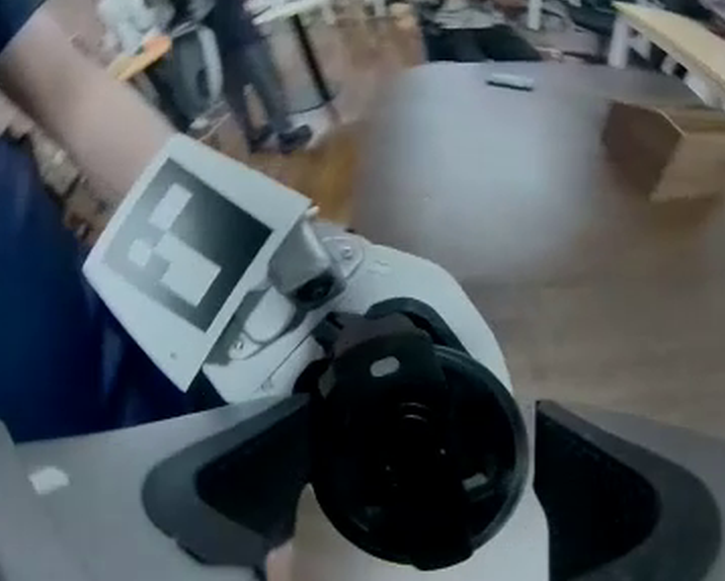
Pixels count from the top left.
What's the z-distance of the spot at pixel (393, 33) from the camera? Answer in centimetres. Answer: It's 242.5 cm away.
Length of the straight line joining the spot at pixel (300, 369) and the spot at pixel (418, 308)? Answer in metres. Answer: Approximately 0.063 m.
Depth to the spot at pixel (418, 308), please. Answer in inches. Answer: That's 5.9 in.
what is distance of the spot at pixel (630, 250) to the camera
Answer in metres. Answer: Maybe 0.282 m.
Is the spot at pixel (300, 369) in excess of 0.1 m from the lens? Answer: yep
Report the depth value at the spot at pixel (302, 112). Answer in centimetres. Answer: Roughly 192.9 cm.
